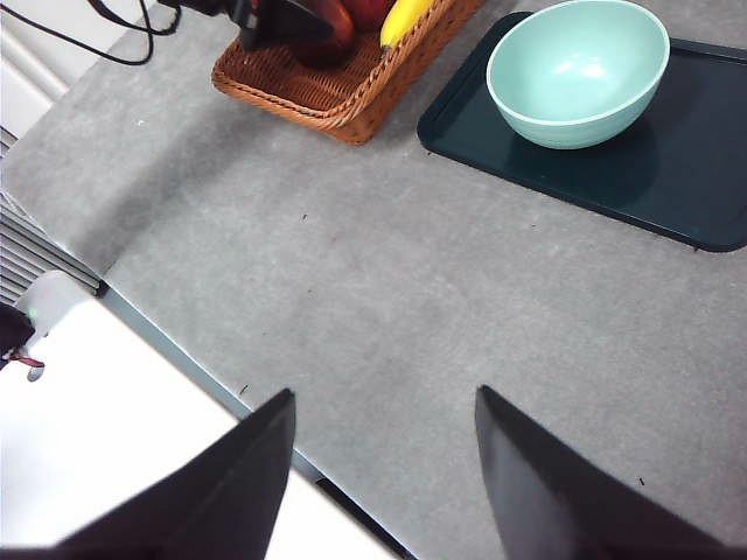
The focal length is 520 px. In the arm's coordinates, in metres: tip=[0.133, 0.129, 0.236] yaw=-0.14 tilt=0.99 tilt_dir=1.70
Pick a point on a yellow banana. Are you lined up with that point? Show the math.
Yellow banana: pixel (395, 26)
Where the gripper would land, going straight down: (528, 528)
Gap right in the image ~ -0.048 m
Gap up in the image ~ 0.393 m
Image right, in the arm's axes = (cos(yaw), sin(yaw)) = (cos(-0.14), sin(-0.14)) = (0.990, -0.140)
Image up, in the arm's axes = (-sin(yaw), cos(yaw)) = (0.140, 0.990)
Move = gap right * image right + gap up * image up = -0.048 * (0.990, -0.140) + 0.393 * (0.140, 0.990) = (0.008, 0.396) m
New position = tip + move = (0.133, 0.129) + (0.008, 0.396) = (0.141, 0.525) m
Length of the move = sqrt(0.008**2 + 0.396**2) = 0.396 m
Lined up (within 0.02 m)? 0.396 >= 0.02, so no
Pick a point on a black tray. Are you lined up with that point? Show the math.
Black tray: pixel (670, 177)
Where the gripper would land, going straight down: (528, 528)
Gap right in the image ~ 0.128 m
Gap up in the image ~ 0.213 m
Image right, in the arm's axes = (cos(yaw), sin(yaw)) = (cos(-0.14), sin(-0.14)) = (0.990, -0.140)
Image up, in the arm's axes = (-sin(yaw), cos(yaw)) = (0.140, 0.990)
Move = gap right * image right + gap up * image up = 0.128 * (0.990, -0.140) + 0.213 * (0.140, 0.990) = (0.157, 0.193) m
New position = tip + move = (0.133, 0.129) + (0.157, 0.193) = (0.290, 0.322) m
Length of the move = sqrt(0.157**2 + 0.193**2) = 0.249 m
Lined up (within 0.02 m)? 0.249 >= 0.02, so no
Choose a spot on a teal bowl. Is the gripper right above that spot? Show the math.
Teal bowl: pixel (577, 70)
Where the gripper would land, going straight down: (528, 528)
Gap right in the image ~ 0.088 m
Gap up in the image ~ 0.326 m
Image right, in the arm's axes = (cos(yaw), sin(yaw)) = (cos(-0.14), sin(-0.14)) = (0.990, -0.140)
Image up, in the arm's axes = (-sin(yaw), cos(yaw)) = (0.140, 0.990)
Move = gap right * image right + gap up * image up = 0.088 * (0.990, -0.140) + 0.326 * (0.140, 0.990) = (0.133, 0.310) m
New position = tip + move = (0.133, 0.129) + (0.133, 0.310) = (0.266, 0.439) m
Length of the move = sqrt(0.133**2 + 0.310**2) = 0.337 m
Lined up (within 0.02 m)? 0.337 >= 0.02, so no
